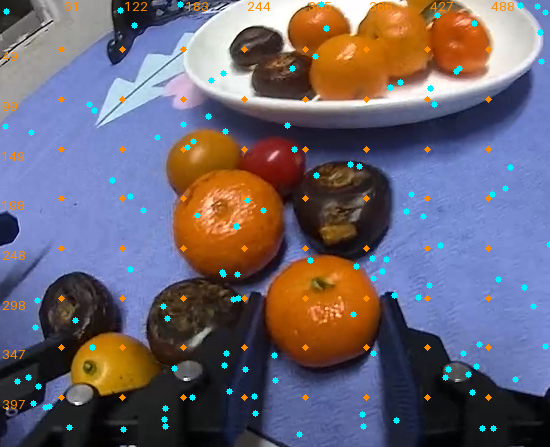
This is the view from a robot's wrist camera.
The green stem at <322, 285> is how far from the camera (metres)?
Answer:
I'd say 0.110 m.
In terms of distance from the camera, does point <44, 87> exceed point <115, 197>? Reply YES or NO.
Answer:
YES
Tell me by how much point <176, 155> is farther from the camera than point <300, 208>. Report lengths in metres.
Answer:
0.024 m behind.
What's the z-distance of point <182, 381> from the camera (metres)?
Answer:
I'd estimate 0.077 m.
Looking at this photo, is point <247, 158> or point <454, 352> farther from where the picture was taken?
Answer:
Point <247, 158> is further.
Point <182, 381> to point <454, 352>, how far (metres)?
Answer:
Roughly 0.090 m in a straight line.
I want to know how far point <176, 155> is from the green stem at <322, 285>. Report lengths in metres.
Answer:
Roughly 0.098 m.
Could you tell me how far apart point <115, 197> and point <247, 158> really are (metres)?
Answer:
Around 0.098 m.
